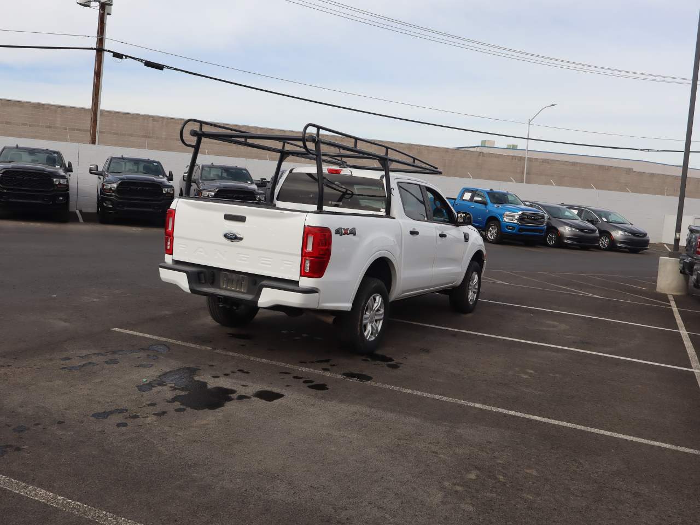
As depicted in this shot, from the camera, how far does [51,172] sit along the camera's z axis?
60.8ft

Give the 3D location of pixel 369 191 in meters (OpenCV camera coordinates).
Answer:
(0.22, -0.82, 7.78)

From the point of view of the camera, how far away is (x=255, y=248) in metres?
6.40

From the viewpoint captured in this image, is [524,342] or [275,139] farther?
[524,342]

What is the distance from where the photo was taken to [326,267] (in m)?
6.22

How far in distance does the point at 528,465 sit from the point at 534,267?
13.9 metres

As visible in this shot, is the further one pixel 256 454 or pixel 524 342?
pixel 524 342

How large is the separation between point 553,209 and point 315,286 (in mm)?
23018

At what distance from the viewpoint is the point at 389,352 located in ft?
24.1

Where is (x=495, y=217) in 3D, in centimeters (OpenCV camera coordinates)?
(529, -162, 2475)

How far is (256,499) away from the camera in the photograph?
12.2 ft

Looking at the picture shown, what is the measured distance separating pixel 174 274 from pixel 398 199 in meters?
2.63

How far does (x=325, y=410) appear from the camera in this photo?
5.27 meters

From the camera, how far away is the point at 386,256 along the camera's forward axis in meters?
7.21

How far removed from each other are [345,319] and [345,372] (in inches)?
24.5

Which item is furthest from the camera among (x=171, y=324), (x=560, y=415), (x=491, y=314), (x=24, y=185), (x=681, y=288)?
(x=24, y=185)

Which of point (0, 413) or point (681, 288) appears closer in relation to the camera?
point (0, 413)

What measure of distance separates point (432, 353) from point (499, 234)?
1780 cm

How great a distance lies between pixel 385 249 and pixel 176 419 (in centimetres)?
310

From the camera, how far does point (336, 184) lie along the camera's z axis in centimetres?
780

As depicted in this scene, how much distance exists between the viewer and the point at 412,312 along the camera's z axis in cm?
990

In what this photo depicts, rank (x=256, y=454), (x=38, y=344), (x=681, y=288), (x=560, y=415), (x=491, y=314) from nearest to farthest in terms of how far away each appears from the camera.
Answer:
(x=256, y=454), (x=560, y=415), (x=38, y=344), (x=491, y=314), (x=681, y=288)

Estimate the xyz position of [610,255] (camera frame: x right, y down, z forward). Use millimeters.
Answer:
(9709, -276, 25375)
